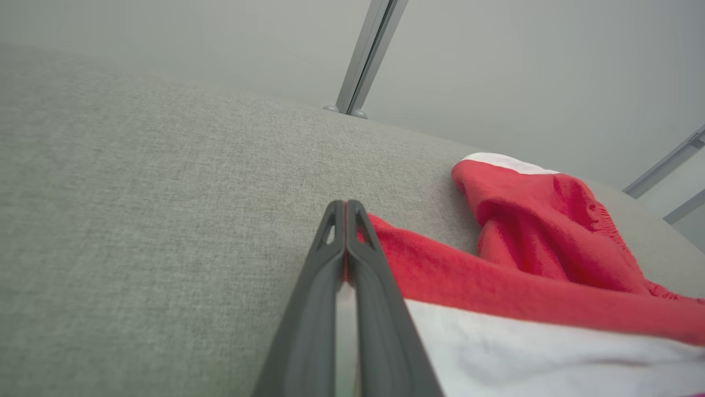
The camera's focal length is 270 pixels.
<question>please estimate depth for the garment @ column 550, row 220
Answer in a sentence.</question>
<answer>The garment @ column 550, row 220 sits 148 mm from the camera.</answer>
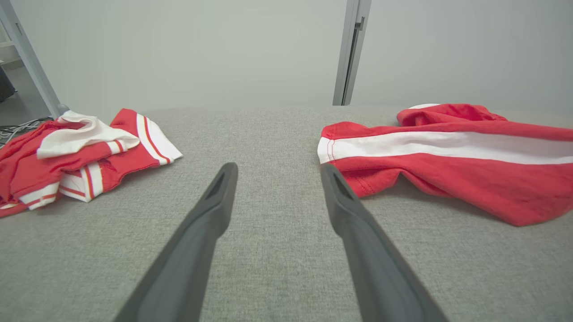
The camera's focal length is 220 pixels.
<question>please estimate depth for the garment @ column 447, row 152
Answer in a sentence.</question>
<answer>The garment @ column 447, row 152 sits 213 mm from the camera.</answer>
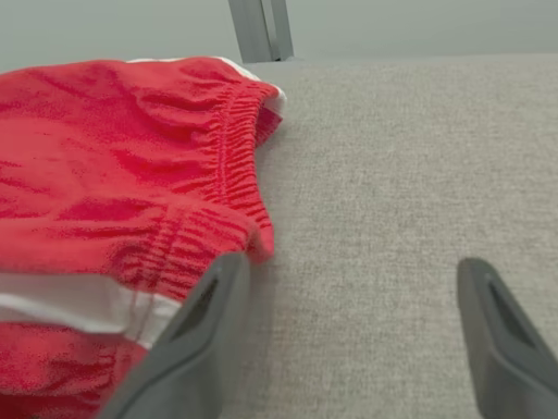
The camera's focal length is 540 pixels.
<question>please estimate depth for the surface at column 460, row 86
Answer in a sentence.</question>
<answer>The surface at column 460, row 86 sits 288 mm from the camera.</answer>
